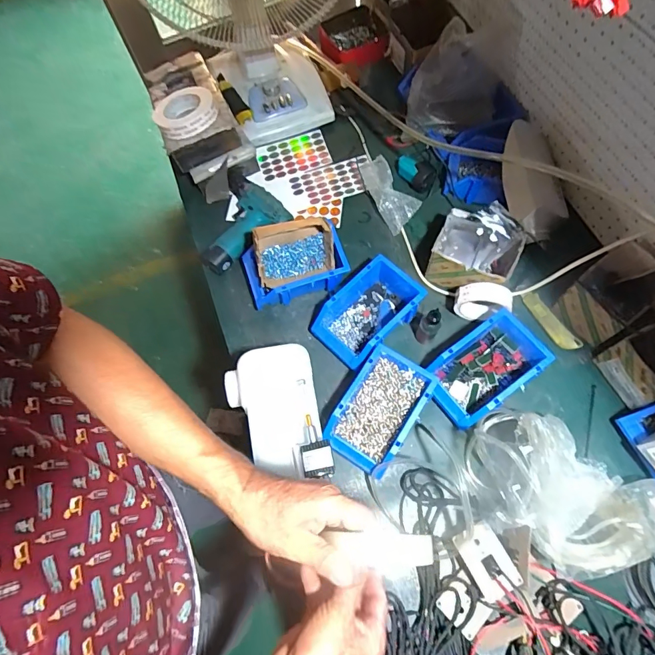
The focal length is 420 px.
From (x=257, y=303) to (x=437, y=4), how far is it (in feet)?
2.67

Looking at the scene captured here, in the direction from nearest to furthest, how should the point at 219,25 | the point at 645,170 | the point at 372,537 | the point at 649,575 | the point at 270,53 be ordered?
the point at 372,537, the point at 649,575, the point at 645,170, the point at 219,25, the point at 270,53

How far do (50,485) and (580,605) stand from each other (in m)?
0.64

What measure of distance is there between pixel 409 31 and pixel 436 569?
112.2 centimetres

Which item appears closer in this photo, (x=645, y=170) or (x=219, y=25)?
(x=645, y=170)

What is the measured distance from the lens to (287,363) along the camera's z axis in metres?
0.64

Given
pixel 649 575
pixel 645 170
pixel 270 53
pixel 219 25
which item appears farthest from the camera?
pixel 270 53

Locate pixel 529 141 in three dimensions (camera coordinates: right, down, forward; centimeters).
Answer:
(40.5, -37.3, 84.0)

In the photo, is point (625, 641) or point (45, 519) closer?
point (45, 519)

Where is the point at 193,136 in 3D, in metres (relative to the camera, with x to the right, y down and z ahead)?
(-0.265, -0.378, 0.831)

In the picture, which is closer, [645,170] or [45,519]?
[45,519]

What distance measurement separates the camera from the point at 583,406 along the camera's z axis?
71.2 centimetres

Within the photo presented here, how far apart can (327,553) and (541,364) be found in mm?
467

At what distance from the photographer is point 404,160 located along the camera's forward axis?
35.64 inches

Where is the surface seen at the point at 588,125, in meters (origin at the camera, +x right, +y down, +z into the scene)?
(0.471, -0.364, 0.759)

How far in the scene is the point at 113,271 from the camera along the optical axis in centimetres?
163.8

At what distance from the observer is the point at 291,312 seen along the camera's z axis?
2.654 feet

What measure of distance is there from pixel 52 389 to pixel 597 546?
2.208ft

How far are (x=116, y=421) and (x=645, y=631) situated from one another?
696mm

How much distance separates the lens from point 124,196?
1817 millimetres

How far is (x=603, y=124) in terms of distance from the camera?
2.395 feet

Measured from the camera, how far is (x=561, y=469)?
0.63m

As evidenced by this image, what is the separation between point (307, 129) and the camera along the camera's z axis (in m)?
0.97
